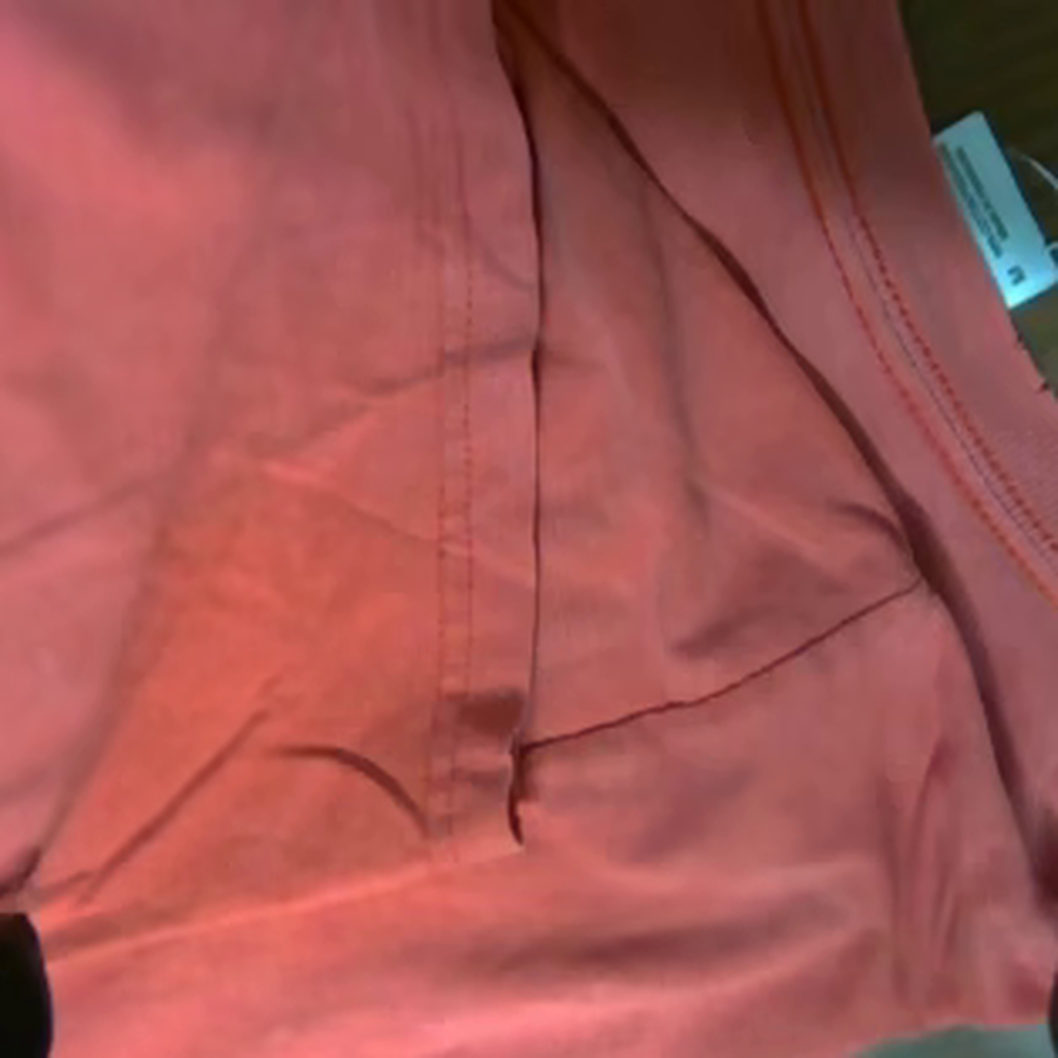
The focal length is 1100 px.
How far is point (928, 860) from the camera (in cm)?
21.8
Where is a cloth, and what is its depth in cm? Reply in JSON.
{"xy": [301, 507], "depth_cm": 21.9}
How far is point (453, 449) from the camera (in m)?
0.21
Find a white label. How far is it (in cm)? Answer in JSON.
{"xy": [982, 183], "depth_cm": 18.6}
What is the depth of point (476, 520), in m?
0.21
